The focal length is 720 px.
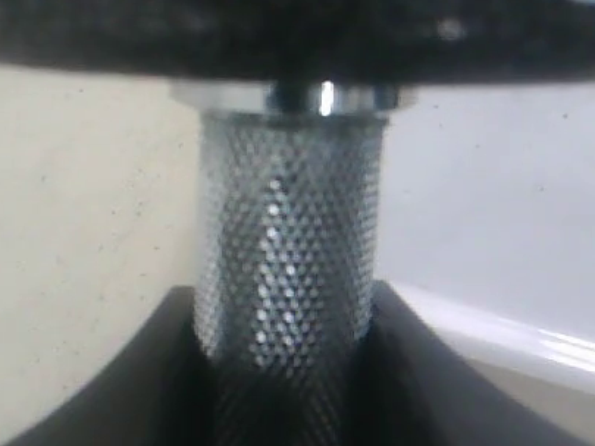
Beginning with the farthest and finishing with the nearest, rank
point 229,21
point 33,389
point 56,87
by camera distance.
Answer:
point 56,87
point 33,389
point 229,21

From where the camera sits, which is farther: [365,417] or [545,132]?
[545,132]

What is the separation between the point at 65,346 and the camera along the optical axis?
247 millimetres

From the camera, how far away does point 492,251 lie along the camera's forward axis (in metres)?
0.247

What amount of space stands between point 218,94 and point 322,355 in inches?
1.45

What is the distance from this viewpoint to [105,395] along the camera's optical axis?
0.083m

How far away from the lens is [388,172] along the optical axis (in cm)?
26.6

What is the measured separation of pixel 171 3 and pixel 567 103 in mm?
241

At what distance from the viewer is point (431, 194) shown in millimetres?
259

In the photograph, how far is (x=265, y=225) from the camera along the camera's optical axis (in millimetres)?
92

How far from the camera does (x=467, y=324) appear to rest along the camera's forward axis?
238mm

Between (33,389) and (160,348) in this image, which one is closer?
(160,348)

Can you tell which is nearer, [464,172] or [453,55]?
[453,55]

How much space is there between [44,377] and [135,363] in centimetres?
16.7

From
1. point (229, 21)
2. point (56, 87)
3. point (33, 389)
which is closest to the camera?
point (229, 21)

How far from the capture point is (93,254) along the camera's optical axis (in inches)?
10.28

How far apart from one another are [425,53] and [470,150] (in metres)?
0.209

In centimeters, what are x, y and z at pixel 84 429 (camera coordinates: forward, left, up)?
(7.6, 2.2, -2.1)

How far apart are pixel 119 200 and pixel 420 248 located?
0.112m

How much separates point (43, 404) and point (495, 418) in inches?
7.61

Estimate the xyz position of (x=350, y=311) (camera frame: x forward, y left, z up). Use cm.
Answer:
(9.9, -0.7, -1.2)

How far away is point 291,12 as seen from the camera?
61 millimetres

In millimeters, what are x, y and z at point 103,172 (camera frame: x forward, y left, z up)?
(276, 75, 20)
